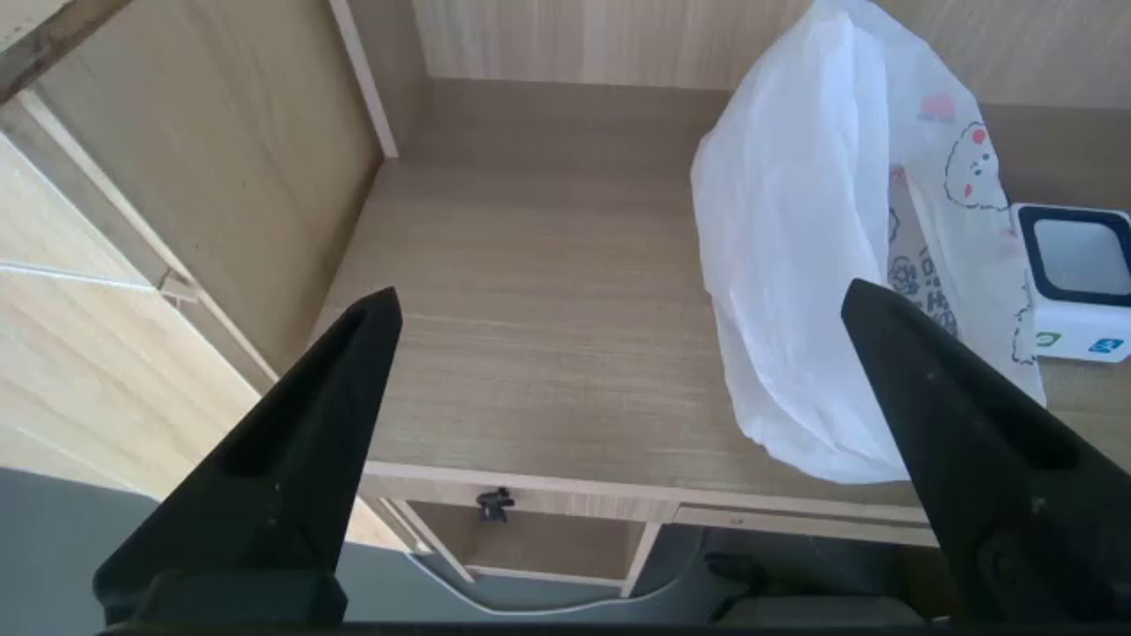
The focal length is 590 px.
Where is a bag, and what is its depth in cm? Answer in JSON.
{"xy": [845, 186], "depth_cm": 33.9}
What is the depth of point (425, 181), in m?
0.59
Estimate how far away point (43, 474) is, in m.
1.18
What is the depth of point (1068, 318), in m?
0.44
